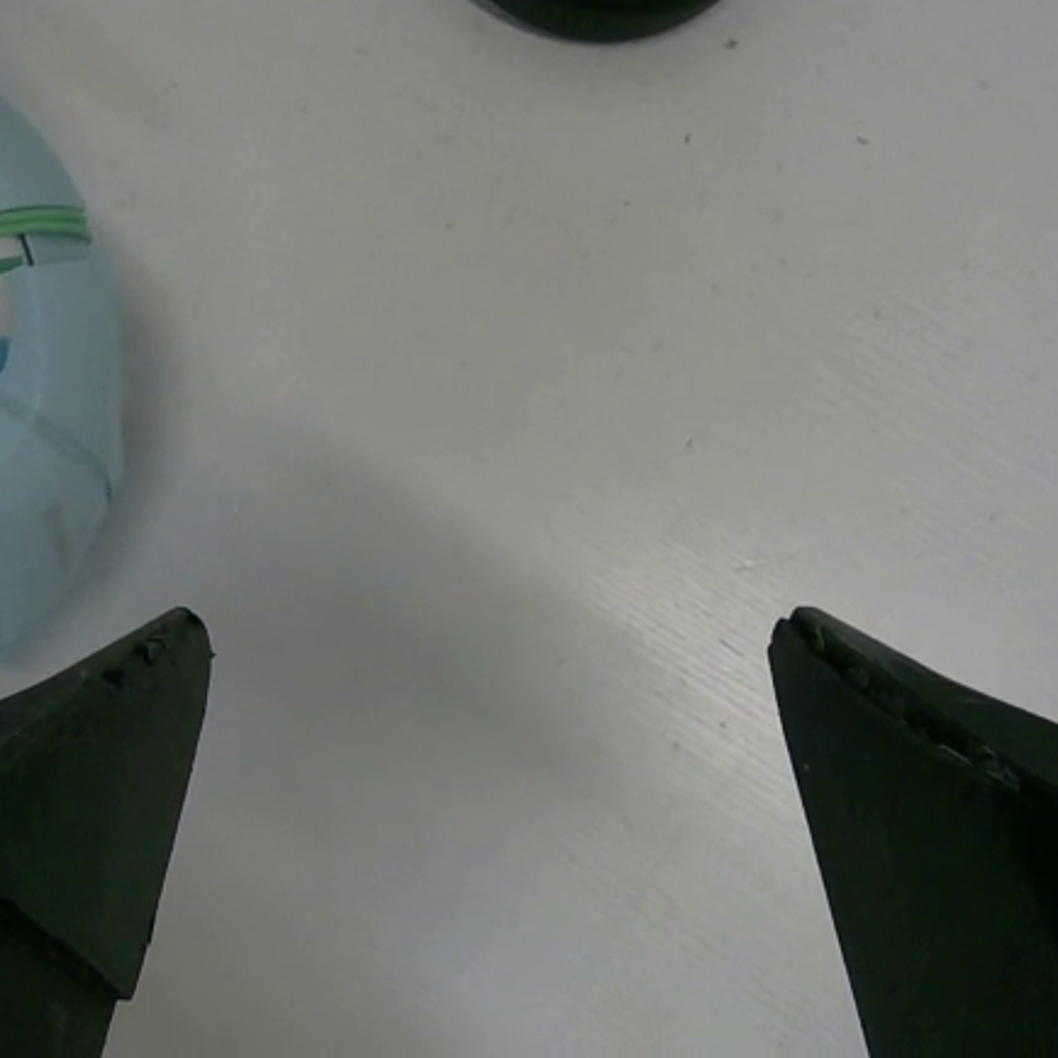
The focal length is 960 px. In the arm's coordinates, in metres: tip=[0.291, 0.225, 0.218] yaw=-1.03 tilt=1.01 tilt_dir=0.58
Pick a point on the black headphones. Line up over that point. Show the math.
Black headphones: at (578, 10)
Going straight down, the gripper lands at: (534, 636)
Gap right in the picture ≈ 0.023 m
Gap up in the picture ≈ 0.251 m
Picture right, in the arm's axes = (cos(yaw), sin(yaw)) = (cos(-1.03), sin(-1.03)) = (0.515, -0.857)
Picture up, in the arm's axes = (-sin(yaw), cos(yaw)) = (0.857, 0.515)
Move = gap right × picture right + gap up × picture up = 0.023 × (0.515, -0.857) + 0.251 × (0.857, 0.515) = (0.227, 0.110) m
Goal = tip + move = (0.291, 0.225) + (0.227, 0.110) = (0.518, 0.335) m
Length of the move = √(0.227² + 0.110²) = 0.252 m
Lined up already (within 0.02 m)? 0.252 ≥ 0.02, so no
